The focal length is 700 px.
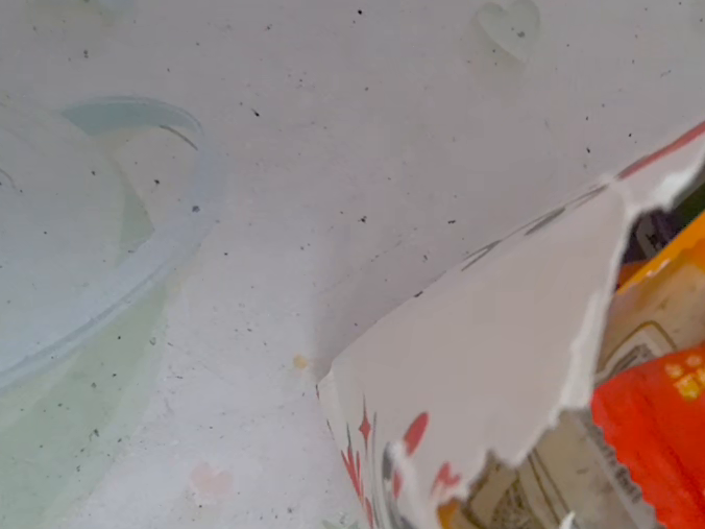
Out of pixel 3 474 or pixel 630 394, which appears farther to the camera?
pixel 3 474

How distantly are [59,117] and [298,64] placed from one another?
0.10 metres

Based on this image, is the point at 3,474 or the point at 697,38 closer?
the point at 3,474

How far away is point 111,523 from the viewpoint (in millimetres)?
314

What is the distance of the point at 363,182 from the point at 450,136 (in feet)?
0.16

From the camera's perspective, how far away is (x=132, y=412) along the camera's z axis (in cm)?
32.6

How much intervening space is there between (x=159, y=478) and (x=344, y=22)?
21.7cm

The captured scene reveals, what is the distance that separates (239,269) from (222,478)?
86 millimetres

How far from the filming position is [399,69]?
1.211ft

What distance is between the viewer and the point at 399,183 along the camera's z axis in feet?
1.16

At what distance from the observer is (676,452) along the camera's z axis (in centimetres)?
8.4

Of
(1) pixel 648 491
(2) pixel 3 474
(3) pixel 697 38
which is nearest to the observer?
(1) pixel 648 491

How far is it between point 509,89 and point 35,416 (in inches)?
10.00

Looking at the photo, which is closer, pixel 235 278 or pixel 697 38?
pixel 235 278

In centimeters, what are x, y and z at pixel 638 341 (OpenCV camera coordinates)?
(4.2, 1.0, 9.7)

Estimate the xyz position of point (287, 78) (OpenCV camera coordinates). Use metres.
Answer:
(-0.025, -0.080, 0.367)

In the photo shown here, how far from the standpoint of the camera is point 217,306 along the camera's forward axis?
338mm

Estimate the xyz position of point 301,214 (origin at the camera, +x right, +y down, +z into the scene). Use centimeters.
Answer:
(-1.9, -2.0, 34.9)

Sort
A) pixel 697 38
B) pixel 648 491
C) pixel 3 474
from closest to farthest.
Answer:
pixel 648 491 → pixel 3 474 → pixel 697 38

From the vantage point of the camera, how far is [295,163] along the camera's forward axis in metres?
0.35

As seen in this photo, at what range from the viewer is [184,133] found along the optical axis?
0.36m

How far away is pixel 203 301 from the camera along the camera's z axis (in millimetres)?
338

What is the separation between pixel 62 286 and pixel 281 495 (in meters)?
0.12
